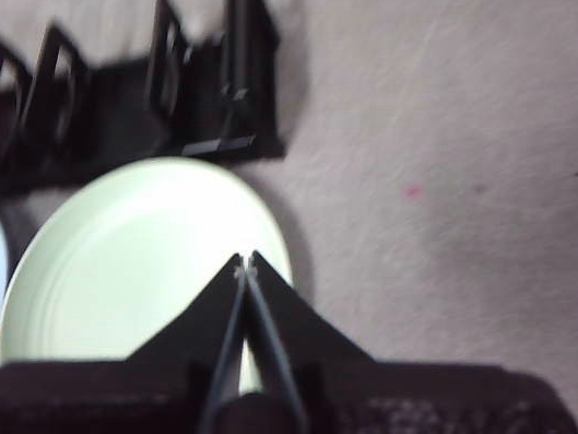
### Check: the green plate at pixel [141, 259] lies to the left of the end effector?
Yes

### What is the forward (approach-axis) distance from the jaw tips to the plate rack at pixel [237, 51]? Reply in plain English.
The along-axis distance from the fingertips to the plate rack works out to 7.6 in.

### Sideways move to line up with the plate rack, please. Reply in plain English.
The left/right gap between the gripper fingers and the plate rack measures 0.2 in to the left.

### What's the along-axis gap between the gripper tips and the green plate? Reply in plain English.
Depth-wise, along the approach, the green plate lies in front of the fingers by 7.3 in.

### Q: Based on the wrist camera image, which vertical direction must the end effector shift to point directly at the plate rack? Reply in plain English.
Seen from the hand camera, aiming at the plate rack calls for a shift up.

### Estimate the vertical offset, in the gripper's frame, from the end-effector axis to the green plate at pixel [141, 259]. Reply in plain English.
For the arm to point straight at the green plate at pixel [141, 259], its up/down shift in the tool frame is 4.4 in down.

